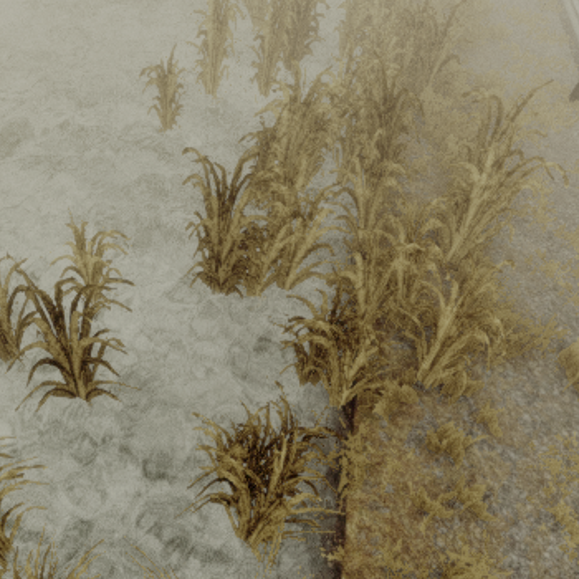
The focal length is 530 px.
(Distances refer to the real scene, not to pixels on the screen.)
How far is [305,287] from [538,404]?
9.42 feet

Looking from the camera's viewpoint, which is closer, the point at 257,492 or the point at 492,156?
the point at 257,492

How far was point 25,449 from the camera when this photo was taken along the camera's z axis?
470 cm

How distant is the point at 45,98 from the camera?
8.05 m

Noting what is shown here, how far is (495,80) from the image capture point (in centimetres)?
995

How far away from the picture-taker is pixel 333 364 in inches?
197

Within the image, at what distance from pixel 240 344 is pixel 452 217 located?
9.69ft

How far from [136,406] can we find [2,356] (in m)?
1.40

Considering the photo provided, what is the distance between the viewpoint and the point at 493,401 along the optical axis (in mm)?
5793

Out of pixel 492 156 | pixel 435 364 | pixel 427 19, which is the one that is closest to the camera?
pixel 435 364

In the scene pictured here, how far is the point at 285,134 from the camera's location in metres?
6.82

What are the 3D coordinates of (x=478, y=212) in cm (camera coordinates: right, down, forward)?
(208, -84, 616)

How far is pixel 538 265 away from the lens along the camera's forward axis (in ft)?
24.3

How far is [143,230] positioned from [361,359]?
3.43 metres

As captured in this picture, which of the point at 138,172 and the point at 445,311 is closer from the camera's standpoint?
the point at 445,311

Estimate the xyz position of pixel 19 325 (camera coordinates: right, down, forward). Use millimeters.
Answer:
(-2653, 353, 4938)

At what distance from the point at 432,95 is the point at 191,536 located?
722 centimetres

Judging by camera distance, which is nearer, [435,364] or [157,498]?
[157,498]

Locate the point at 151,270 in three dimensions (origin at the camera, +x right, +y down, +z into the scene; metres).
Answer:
(-1.70, -0.22, 6.34)

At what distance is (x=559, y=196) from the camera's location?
8557 millimetres

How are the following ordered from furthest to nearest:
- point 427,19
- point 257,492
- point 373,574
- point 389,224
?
point 427,19
point 389,224
point 373,574
point 257,492

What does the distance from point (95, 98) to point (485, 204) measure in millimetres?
6054

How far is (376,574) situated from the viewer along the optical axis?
4.47m
